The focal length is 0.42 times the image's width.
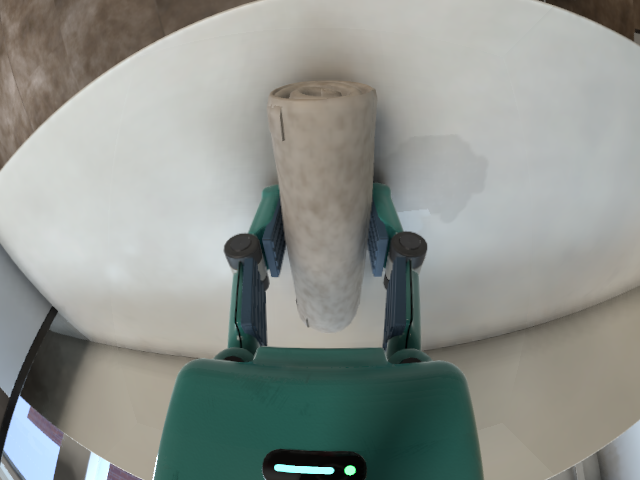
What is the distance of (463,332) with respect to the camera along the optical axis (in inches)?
9.72

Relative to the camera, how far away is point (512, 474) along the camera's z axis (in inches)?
5.45

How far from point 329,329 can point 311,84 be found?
5.03 inches

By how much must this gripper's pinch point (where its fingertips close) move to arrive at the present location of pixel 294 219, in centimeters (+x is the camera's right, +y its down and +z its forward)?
(-1.3, 0.3, -3.1)

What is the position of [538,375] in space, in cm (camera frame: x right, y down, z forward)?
(24.3, 15.1, 20.4)

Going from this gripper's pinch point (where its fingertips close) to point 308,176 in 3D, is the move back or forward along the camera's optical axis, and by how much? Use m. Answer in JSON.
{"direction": "back", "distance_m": 0.048}

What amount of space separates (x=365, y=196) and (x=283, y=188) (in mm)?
32

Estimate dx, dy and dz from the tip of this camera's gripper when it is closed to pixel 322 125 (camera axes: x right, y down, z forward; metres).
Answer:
(-0.002, -0.023, -0.061)

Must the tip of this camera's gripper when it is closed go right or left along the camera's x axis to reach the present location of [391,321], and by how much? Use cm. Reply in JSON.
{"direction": "right", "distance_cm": 1.9}

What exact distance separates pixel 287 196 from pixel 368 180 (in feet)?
0.104

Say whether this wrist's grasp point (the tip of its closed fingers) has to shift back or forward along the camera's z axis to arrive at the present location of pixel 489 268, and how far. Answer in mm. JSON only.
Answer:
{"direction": "forward", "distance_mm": 45}

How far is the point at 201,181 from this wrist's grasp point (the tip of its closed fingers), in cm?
7.3

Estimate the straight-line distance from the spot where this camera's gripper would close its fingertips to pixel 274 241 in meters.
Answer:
0.035

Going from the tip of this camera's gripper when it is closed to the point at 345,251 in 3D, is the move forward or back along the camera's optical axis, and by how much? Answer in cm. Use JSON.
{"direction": "back", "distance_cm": 2.3}

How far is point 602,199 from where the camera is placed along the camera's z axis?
129mm

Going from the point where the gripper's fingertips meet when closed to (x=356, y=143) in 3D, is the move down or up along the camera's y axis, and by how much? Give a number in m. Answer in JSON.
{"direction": "up", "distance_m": 0.020}

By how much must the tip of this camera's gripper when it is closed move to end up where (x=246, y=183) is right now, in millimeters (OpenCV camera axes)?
(-43, -20, 5)

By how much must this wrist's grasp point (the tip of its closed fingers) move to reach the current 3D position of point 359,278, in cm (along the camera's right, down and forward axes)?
(1.7, 3.1, 0.3)

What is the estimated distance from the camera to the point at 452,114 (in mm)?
110

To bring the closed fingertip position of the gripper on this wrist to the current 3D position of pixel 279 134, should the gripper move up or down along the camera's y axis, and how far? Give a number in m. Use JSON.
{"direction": "up", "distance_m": 0.023}
